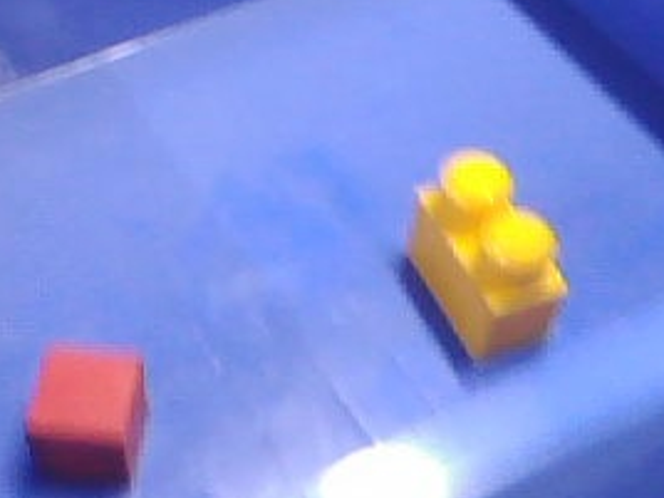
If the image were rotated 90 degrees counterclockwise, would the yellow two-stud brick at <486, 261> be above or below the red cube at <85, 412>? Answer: above
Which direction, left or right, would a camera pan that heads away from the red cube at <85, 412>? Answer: right
